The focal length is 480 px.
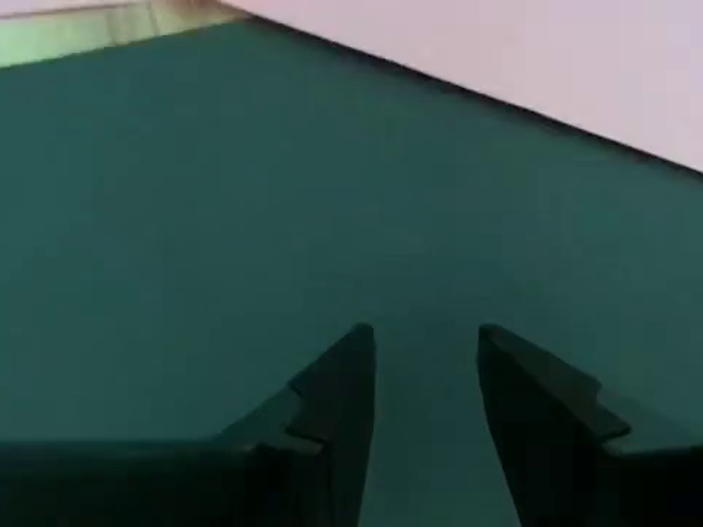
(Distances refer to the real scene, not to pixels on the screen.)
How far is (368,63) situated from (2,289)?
0.411 feet

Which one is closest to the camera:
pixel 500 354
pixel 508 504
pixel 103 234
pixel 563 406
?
pixel 563 406

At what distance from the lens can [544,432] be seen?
0.232 ft

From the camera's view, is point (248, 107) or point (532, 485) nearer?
point (532, 485)

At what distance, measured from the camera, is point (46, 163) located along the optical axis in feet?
0.483

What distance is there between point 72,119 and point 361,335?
11.6 cm

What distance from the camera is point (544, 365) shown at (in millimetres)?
80

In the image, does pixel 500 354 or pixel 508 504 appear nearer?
pixel 500 354

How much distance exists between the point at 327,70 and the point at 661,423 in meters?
0.131

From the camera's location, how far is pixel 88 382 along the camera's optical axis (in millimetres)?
134

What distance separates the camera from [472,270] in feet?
0.441

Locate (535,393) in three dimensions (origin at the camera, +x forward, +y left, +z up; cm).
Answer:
(7.3, -2.9, -2.1)

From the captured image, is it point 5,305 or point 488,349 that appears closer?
point 488,349

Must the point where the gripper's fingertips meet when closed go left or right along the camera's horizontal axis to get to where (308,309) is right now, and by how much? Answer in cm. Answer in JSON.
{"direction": "left", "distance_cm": 3.1}

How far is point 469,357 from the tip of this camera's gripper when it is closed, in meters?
0.027

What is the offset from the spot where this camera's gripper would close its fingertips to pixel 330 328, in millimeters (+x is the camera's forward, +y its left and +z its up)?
(25, 24, 2)

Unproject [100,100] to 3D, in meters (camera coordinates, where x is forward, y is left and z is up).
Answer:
(0.150, 0.076, 0.050)

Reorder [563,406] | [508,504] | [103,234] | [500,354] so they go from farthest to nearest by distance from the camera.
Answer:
[103,234] > [508,504] > [500,354] > [563,406]

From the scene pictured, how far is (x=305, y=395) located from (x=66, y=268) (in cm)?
10.4

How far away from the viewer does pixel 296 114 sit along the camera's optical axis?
147 millimetres

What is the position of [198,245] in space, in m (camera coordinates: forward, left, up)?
(0.140, 0.044, 0.005)

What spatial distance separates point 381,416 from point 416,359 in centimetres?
1.8

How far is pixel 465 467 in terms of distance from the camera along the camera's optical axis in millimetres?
124

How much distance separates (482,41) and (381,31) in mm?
32

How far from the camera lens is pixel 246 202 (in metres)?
0.142

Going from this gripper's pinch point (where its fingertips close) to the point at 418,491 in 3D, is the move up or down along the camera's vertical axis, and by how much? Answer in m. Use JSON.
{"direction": "down", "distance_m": 0.040}

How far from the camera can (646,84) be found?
5.59 inches
